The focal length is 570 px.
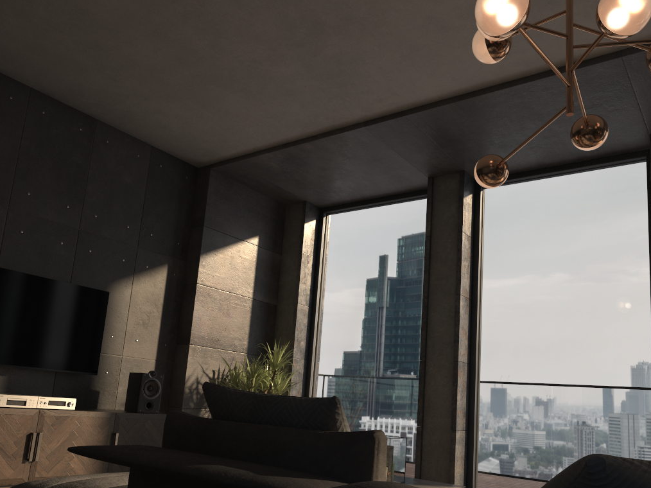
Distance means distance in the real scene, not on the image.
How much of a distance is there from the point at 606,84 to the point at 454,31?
1174mm

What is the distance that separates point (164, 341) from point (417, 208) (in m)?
2.90

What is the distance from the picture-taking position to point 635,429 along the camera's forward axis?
14.0 feet

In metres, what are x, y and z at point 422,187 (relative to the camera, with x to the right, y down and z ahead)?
(1.00, -0.58, 5.93)

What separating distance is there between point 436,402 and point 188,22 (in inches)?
142

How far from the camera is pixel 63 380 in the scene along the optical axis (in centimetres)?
456

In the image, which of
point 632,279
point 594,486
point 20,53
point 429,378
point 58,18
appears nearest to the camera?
point 594,486

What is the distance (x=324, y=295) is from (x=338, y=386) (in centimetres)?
105

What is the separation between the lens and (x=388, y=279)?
5.98m

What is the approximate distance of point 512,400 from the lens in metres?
4.88

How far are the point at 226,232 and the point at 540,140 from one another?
10.3ft

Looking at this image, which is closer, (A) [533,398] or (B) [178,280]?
(A) [533,398]

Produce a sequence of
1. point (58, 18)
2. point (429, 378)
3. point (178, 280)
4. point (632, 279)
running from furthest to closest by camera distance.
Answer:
point (178, 280), point (429, 378), point (632, 279), point (58, 18)

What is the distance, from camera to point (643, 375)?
435cm

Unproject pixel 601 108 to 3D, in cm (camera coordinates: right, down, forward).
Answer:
(201, -98, 425)

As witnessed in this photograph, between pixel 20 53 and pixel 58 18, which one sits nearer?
pixel 58 18

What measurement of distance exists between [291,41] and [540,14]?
153cm

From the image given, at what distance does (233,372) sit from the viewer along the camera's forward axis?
5806 mm

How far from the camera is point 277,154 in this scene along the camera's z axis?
5.44 metres

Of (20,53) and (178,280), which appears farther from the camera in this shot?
(178,280)

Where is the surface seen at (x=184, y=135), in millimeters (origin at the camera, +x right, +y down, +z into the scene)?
(-1291, -990, 5307)

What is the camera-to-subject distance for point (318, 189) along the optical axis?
20.4ft

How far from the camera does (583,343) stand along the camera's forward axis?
15.3 ft
